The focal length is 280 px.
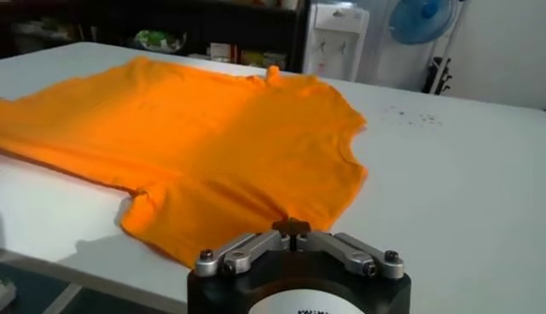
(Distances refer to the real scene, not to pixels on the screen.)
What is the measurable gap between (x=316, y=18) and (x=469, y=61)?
3.402 feet

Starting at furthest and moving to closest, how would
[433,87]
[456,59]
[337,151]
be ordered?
[456,59]
[433,87]
[337,151]

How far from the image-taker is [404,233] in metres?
0.28

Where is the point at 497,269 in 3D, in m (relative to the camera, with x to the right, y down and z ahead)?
(0.206, 0.103, 0.258)

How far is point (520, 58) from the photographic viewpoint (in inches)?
64.93

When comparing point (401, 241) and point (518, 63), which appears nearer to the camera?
point (401, 241)

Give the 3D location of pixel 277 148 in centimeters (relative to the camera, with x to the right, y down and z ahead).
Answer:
(0.2, -1.4, 39.8)

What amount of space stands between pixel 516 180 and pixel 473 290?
233mm

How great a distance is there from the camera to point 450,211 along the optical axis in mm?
320

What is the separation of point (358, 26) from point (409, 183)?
1.29m

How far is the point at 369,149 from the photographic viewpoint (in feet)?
1.38

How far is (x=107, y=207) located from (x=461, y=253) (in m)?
0.35

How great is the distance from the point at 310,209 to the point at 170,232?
142mm

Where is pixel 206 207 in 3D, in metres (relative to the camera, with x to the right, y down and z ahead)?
(-0.072, 0.051, 0.290)

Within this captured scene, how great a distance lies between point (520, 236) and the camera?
0.966 feet

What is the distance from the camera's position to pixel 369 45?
5.558 feet

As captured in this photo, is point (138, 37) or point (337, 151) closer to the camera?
point (337, 151)

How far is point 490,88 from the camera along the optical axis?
5.807 feet

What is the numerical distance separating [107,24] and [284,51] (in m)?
1.38

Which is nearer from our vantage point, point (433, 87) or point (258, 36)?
point (433, 87)

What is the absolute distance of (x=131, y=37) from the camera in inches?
76.24

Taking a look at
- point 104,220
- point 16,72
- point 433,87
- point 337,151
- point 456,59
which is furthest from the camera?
point 456,59

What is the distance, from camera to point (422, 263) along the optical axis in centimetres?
25.7
